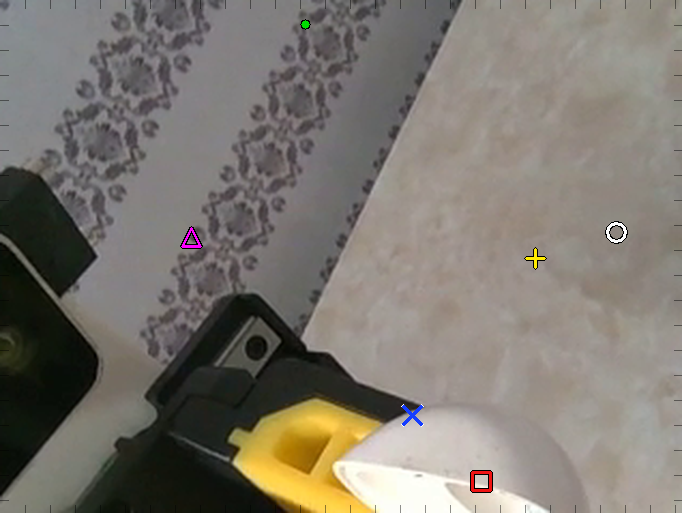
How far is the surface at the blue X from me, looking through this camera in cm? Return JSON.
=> {"value_cm": 12.9}
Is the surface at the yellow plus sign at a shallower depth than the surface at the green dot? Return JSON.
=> {"value": true}
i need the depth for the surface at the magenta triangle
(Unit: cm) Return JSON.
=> {"value_cm": 76.1}
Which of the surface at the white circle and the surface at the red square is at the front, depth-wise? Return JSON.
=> {"value": "surface at the red square"}
